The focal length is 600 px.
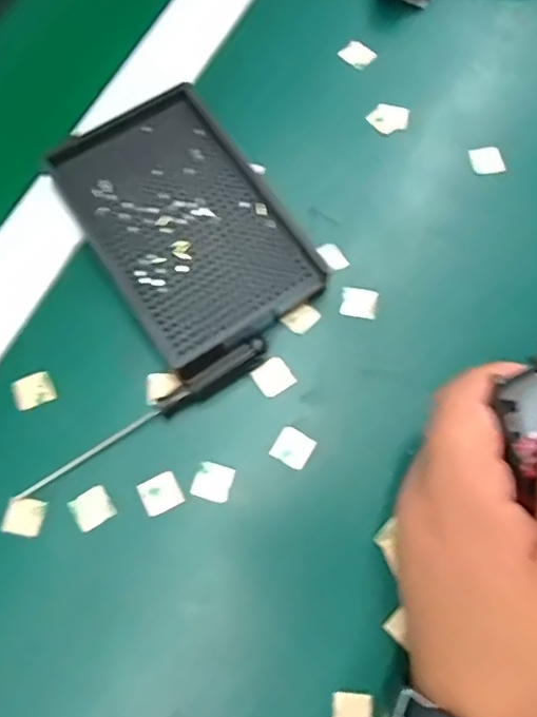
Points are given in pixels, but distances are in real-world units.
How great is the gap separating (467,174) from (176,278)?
170 millimetres

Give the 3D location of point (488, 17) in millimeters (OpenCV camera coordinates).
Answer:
(135, -209, 364)

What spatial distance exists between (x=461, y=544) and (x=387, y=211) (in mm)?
181

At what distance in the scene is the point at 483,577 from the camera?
0.658 ft

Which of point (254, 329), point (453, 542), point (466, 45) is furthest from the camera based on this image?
point (466, 45)

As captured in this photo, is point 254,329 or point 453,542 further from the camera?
point 254,329

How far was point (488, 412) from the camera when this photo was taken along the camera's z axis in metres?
0.222

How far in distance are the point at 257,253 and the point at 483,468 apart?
0.487 ft

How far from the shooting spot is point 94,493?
0.900 ft

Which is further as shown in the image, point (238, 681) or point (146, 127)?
point (238, 681)

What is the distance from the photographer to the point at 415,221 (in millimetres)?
317

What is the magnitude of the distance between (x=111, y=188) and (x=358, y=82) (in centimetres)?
15.9

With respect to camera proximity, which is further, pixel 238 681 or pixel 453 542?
pixel 238 681

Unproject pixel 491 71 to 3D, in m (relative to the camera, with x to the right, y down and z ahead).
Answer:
(0.131, -0.169, 0.351)

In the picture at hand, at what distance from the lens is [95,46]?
838 mm

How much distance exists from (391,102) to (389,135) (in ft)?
0.073

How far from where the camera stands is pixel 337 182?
1.069 ft

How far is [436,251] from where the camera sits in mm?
313

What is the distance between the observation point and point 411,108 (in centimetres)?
34.3

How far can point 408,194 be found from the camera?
32.3 centimetres

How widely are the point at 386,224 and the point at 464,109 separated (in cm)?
9.2

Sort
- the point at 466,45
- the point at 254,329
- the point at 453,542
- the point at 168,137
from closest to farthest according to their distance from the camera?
the point at 453,542, the point at 254,329, the point at 168,137, the point at 466,45

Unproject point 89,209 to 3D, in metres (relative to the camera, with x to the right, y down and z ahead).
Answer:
(-0.091, -0.076, 0.299)
